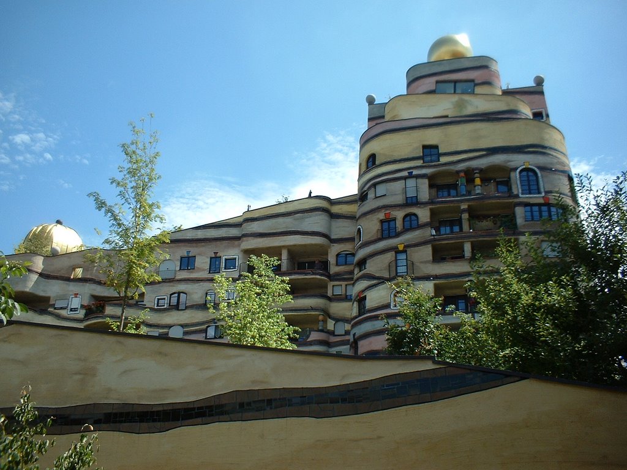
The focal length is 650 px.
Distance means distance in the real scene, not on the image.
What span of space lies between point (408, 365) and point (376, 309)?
16872mm

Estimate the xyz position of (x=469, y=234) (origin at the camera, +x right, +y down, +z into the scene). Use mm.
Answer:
(6825, -40, 28391)

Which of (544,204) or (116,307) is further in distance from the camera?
(116,307)

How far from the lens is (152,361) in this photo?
1154 cm

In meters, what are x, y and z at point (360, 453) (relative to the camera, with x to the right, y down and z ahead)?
(0.73, 3.41, 10.10)

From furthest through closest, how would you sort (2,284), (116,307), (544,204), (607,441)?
(116,307) > (544,204) > (607,441) > (2,284)

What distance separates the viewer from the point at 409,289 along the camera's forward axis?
21.5 meters

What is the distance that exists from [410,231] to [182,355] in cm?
1868

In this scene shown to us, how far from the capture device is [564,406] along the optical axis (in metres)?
9.87

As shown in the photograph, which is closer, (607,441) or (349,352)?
(607,441)

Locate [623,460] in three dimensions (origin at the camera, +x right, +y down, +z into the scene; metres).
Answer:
(4.53, 3.29, 9.46)

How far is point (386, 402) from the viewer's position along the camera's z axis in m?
10.4

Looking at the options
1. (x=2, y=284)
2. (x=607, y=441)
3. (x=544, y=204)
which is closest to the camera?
(x=2, y=284)

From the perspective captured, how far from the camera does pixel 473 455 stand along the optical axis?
978cm

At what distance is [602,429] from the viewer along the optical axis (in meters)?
9.66

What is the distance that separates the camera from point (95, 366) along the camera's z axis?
458 inches

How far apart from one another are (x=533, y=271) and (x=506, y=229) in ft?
39.7

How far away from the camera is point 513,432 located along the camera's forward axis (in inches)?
387

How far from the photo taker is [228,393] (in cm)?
1102

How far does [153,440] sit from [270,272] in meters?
14.3

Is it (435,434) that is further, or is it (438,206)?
(438,206)

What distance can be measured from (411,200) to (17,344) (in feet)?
69.3

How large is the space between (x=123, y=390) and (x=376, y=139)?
23353mm
